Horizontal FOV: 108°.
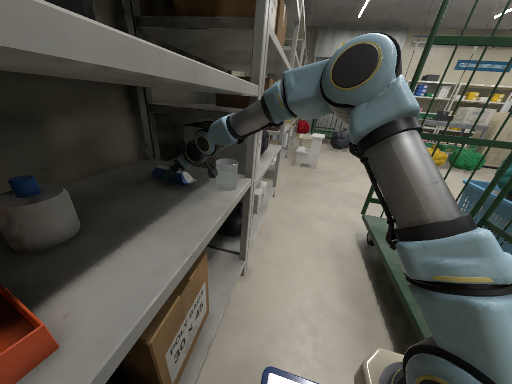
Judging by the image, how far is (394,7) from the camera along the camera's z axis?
433.9 cm

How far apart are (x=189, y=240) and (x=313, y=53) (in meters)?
7.491

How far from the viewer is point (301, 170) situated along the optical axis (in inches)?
113.88

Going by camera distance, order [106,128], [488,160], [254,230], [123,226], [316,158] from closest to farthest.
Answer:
[123,226] → [106,128] → [254,230] → [316,158] → [488,160]

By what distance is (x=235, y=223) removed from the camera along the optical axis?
111.9cm

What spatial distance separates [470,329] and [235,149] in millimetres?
838

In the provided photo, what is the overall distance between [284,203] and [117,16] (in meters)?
1.628

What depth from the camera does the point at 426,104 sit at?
5.849 metres

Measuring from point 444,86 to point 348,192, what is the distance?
19.368 feet

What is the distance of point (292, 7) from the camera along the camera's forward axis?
1.179 metres

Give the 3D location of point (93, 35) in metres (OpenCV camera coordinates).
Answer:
(-0.134, -0.129, 0.156)

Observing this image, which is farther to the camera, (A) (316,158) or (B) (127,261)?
(A) (316,158)

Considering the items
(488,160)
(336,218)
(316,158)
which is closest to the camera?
(336,218)

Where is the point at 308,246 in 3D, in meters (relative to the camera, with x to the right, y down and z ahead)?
(0.375, 0.389, 1.344)

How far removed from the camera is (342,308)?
3.110 ft

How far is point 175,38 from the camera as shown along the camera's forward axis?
0.820m

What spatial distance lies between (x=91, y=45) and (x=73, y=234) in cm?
42.3

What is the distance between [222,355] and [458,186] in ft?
12.761

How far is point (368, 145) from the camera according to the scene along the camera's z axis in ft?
0.835

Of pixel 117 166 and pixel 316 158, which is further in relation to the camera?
pixel 316 158

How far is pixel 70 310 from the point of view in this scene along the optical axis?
27.9 cm

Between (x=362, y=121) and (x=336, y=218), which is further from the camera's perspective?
(x=336, y=218)

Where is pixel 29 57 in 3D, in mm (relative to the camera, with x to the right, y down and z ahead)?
(-156, -93, 130)
